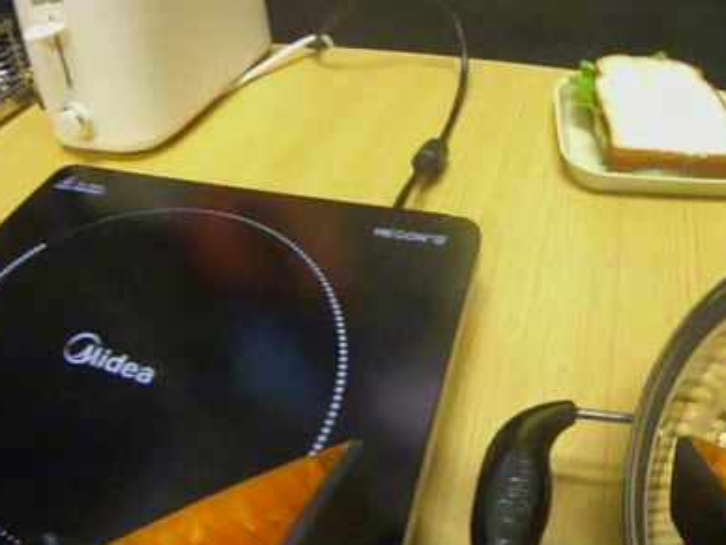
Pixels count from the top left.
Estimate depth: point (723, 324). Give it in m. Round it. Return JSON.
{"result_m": 0.18}

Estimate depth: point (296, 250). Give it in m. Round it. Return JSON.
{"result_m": 0.26}

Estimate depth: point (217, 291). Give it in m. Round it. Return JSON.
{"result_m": 0.24}

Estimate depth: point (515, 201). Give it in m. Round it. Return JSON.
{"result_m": 0.33}

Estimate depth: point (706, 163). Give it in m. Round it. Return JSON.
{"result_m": 0.30}

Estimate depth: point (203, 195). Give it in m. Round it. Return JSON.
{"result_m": 0.30}

